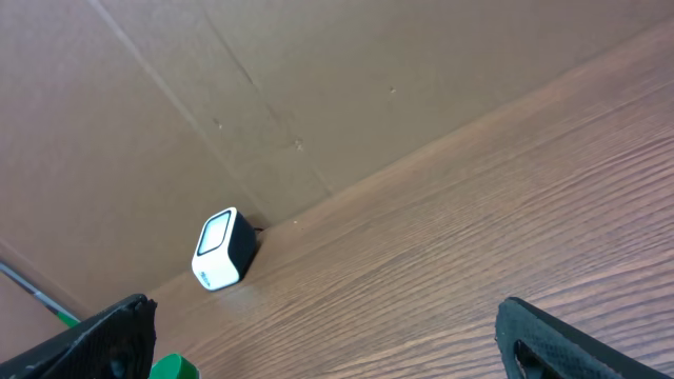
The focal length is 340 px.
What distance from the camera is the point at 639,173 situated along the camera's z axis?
1.008 feet

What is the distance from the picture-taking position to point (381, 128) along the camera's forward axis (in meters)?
0.600

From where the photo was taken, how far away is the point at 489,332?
0.267 meters

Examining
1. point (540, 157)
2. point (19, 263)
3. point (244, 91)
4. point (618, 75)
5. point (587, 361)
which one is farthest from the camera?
point (19, 263)

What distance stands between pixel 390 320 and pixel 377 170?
0.347 metres

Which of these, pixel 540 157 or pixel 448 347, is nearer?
pixel 448 347

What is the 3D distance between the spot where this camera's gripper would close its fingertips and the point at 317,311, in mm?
331

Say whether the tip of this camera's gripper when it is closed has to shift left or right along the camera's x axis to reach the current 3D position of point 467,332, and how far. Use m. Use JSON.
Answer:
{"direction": "right", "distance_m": 0.109}

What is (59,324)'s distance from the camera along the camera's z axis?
97.3 cm

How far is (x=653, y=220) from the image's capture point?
0.870 ft

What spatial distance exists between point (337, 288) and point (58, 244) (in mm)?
769

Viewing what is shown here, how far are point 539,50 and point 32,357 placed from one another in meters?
0.637

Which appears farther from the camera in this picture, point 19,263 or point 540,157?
point 19,263

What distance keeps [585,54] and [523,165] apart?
10.30 inches

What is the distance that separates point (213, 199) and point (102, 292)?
46.0 cm

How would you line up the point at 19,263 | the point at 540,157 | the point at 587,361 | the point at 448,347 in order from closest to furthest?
the point at 587,361 < the point at 448,347 < the point at 540,157 < the point at 19,263

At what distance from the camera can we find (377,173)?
2.068ft

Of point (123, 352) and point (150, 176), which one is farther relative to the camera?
point (150, 176)

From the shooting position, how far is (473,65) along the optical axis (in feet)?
1.767

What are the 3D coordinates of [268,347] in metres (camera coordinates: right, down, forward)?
(-0.078, 0.189, 0.401)

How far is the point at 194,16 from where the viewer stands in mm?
540

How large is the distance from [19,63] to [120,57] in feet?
0.638

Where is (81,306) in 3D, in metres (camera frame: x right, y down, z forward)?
(-0.682, 0.321, 0.914)

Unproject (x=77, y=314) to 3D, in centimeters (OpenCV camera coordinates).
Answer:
(-70.6, 34.7, 93.0)

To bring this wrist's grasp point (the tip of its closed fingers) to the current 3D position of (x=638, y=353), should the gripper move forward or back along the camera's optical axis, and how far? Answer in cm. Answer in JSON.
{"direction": "forward", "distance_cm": 11.0}

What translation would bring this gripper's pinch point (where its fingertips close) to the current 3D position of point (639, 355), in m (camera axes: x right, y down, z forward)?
(0.184, 0.066, 0.109)

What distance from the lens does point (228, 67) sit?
0.573 m
